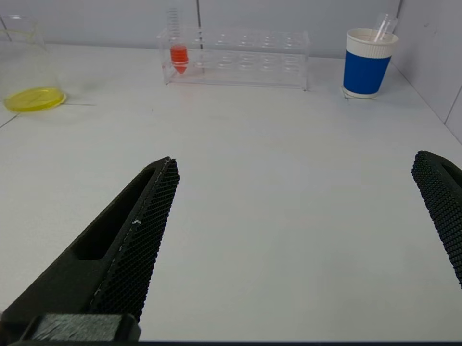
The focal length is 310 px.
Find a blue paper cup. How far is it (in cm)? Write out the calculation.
Location: (368, 54)
Edges: (367, 98), (373, 29)
Apparent size = √((373 − 367)² + (98 − 29)²) = 69 px
Real size ≈ 11.1 cm
Distance = focal length × real size ÷ apparent size = 310 × 11.1 ÷ 69 = 49.9 cm
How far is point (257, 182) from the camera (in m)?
0.33
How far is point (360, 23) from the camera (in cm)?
63.3
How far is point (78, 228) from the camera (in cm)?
27.1
